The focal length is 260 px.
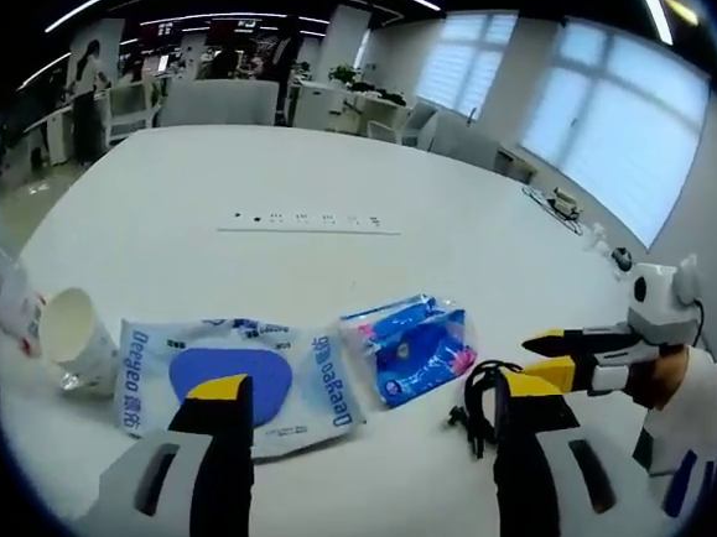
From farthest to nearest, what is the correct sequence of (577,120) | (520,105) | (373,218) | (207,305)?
1. (520,105)
2. (577,120)
3. (373,218)
4. (207,305)

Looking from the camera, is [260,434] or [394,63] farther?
[394,63]

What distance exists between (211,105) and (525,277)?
1109 mm

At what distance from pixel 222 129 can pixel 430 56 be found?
4.181 metres

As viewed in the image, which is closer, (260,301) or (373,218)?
(260,301)

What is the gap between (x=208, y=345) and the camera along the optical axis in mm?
203

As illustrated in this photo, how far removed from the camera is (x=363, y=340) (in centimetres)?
23.5

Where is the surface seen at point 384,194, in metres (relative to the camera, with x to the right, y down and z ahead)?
(0.054, -0.157, 0.540)

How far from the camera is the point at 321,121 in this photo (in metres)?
2.733

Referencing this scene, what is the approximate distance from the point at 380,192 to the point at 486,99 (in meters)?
2.920

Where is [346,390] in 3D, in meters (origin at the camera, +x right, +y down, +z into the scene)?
(-0.011, 0.097, 0.192)

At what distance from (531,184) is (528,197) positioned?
1.364m

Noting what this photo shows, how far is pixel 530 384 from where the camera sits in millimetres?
85

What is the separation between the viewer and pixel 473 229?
1.767 feet

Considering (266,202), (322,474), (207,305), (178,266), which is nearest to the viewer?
(322,474)

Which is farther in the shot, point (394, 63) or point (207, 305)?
point (394, 63)

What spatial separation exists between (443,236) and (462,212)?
0.564 feet

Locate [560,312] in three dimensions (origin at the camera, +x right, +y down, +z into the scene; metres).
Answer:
(0.396, 0.090, 0.398)

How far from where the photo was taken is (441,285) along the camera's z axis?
366 mm

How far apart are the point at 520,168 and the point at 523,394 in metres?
2.395

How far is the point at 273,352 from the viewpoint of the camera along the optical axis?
0.217m

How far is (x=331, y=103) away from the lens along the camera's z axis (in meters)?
2.630

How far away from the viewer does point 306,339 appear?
0.774ft
